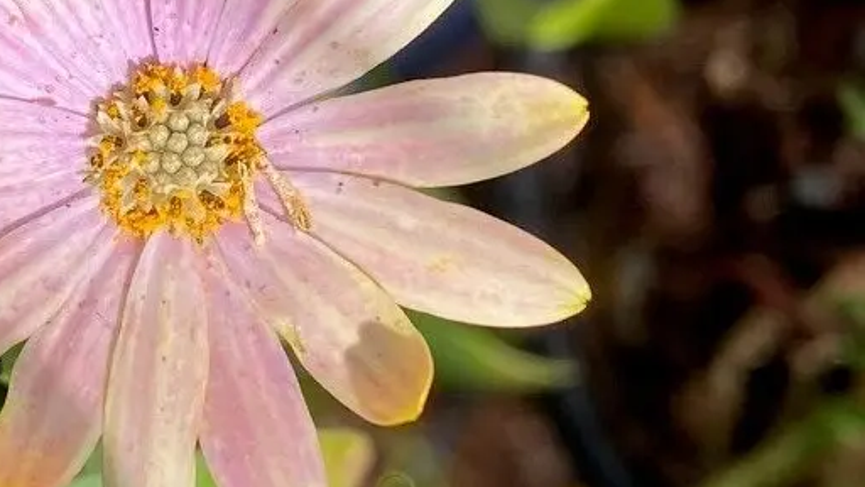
Tell me how far into the scene the spot at pixel 757,362 sits, measured from the camera. 29.6 cm
Estimate depth: the pink daisy flower at 169,161. 19.5 cm
How far off is the flower petal at 154,408 from whoever took this picture? 18.0 cm
Has the flower disc floret at 174,151 got more than 45 cm of space between it and the camera? (yes/no) no
How far does the camera sit from the spot at pixel 507,149? 17.9 cm
